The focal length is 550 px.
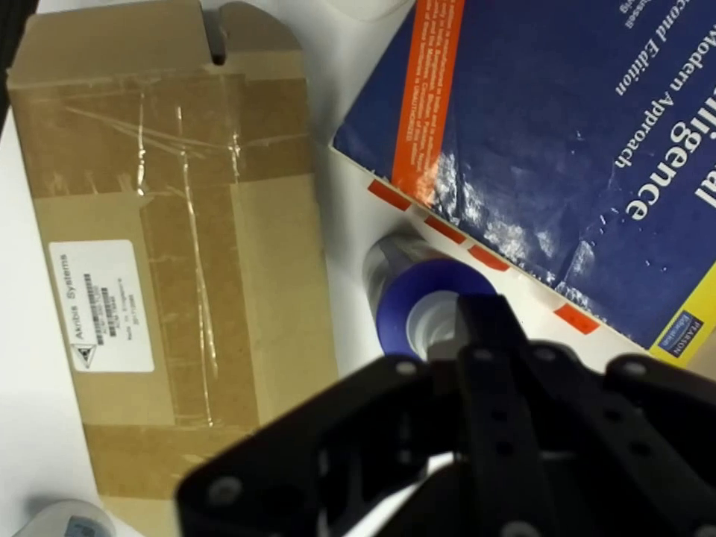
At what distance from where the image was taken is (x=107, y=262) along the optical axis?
0.980 ft

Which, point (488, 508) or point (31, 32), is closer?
point (488, 508)

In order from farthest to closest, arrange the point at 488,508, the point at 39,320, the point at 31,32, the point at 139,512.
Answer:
the point at 39,320
the point at 139,512
the point at 31,32
the point at 488,508

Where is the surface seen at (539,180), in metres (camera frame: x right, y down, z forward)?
(0.100, -0.049, 0.298)

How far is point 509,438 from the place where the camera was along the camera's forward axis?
0.296 feet

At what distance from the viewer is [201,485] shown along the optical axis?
0.287 feet

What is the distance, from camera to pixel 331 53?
32.1cm

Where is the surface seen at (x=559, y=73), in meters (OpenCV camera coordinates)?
(0.106, -0.103, 0.285)

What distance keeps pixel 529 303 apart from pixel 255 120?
0.20m

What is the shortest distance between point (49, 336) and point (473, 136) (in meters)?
0.30

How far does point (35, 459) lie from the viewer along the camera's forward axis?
38.8 cm

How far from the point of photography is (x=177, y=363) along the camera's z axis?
1.009 feet

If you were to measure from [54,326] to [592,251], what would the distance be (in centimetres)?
33.7

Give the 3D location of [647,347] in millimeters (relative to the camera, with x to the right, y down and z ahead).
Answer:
(170, 47, 315)

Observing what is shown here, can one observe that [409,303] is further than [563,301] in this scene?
No

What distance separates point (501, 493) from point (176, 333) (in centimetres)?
25.6

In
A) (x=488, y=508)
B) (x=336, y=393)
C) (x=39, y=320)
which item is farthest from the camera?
(x=39, y=320)

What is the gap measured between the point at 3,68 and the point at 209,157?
3.458 feet

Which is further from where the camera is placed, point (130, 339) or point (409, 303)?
point (130, 339)

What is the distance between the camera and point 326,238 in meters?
0.34

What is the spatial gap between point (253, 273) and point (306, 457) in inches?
8.05

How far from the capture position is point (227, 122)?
0.27 metres

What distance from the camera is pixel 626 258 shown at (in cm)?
30.5
